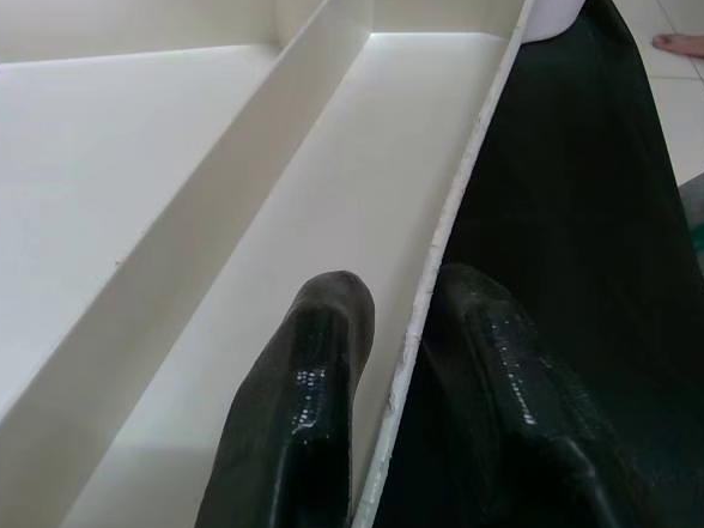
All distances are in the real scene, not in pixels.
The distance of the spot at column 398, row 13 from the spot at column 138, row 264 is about 17.0cm.
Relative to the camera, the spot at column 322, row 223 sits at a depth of 16.2cm.
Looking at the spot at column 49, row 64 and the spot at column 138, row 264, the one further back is the spot at column 49, row 64.
